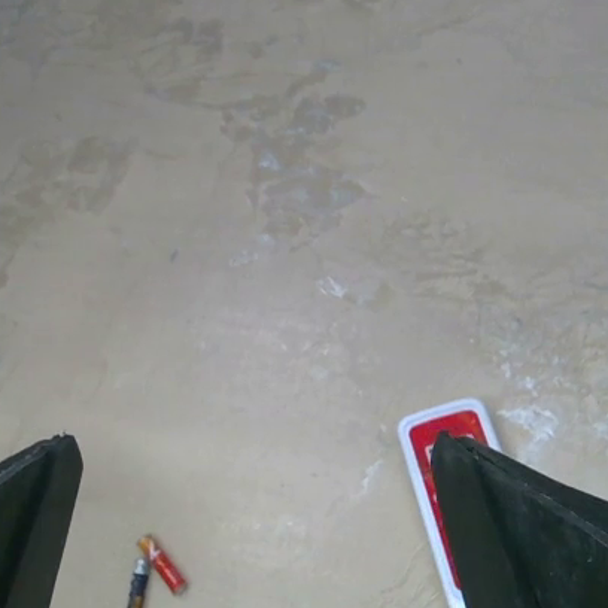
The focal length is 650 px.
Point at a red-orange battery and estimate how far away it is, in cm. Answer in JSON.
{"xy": [148, 544], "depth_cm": 42.4}
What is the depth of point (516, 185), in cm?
44.3
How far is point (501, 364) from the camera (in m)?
0.399
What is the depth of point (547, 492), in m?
0.097
